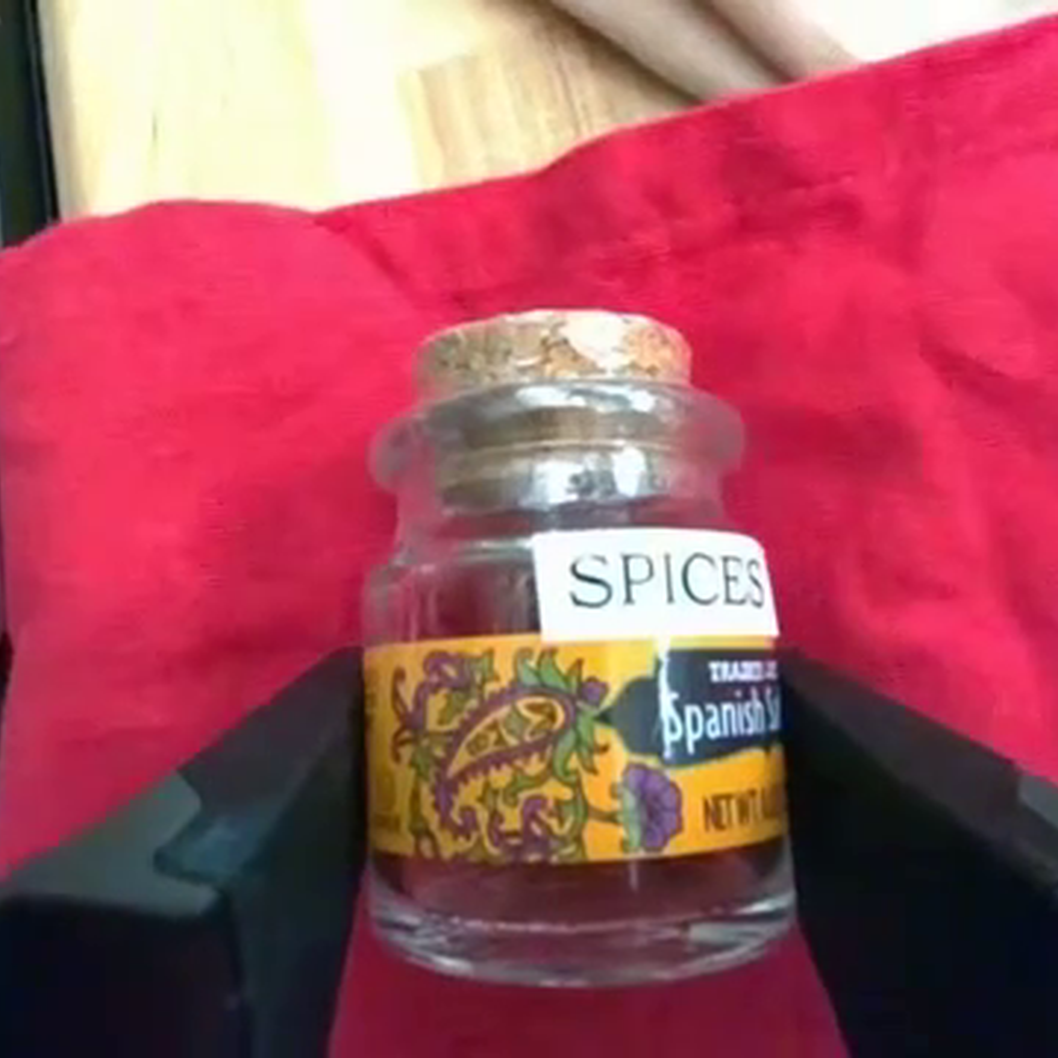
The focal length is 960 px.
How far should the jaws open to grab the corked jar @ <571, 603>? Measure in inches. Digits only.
1.5

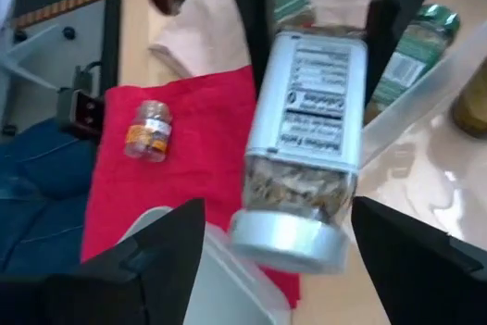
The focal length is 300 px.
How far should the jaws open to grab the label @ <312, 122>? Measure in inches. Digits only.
0.9

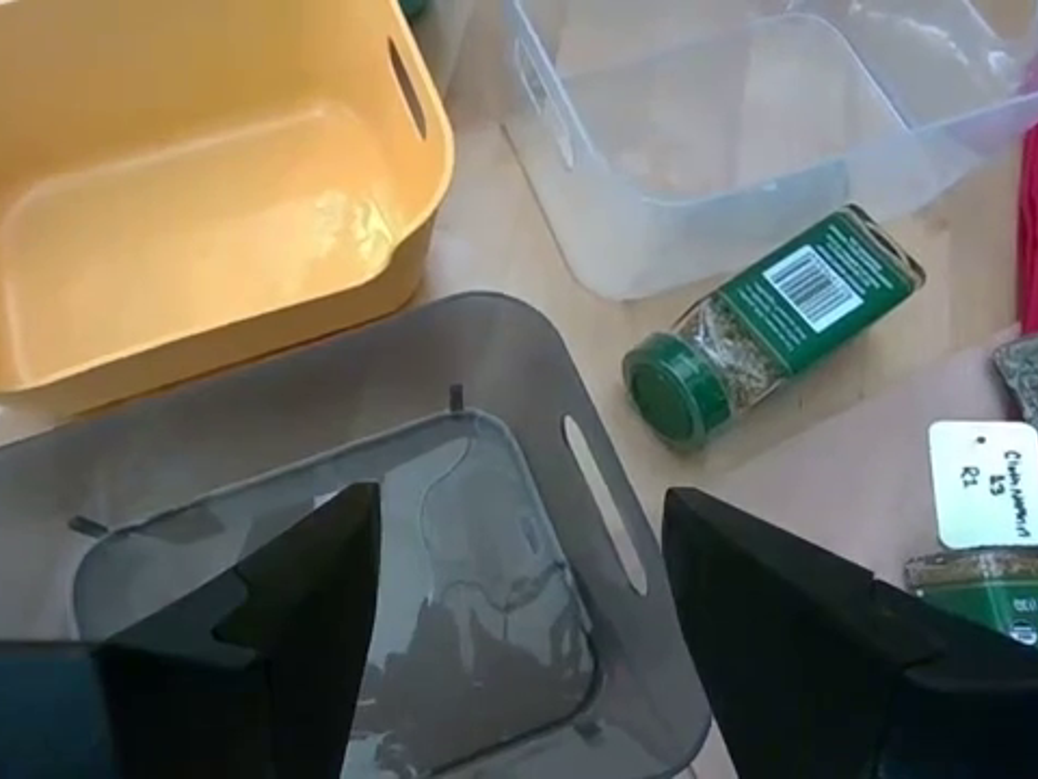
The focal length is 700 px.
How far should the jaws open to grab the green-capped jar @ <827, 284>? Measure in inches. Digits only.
1.6

